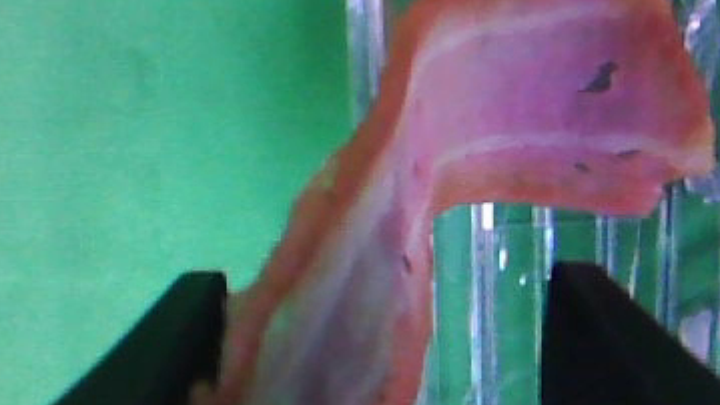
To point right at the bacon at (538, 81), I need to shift 28 mm right and 12 mm up.
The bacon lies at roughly 169 mm from the camera.
